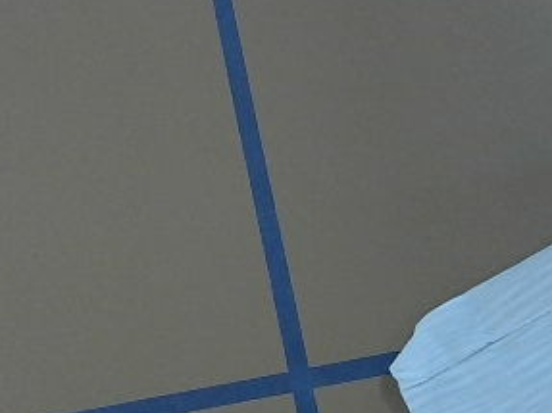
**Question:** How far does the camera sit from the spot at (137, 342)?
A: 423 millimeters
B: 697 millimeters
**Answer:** A

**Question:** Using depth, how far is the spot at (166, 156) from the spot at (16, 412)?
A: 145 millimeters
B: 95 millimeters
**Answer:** A

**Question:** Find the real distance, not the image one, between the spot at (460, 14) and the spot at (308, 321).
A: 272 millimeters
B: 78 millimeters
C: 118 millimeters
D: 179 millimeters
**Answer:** D

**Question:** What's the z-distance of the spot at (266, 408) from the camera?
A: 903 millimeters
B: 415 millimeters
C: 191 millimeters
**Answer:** B

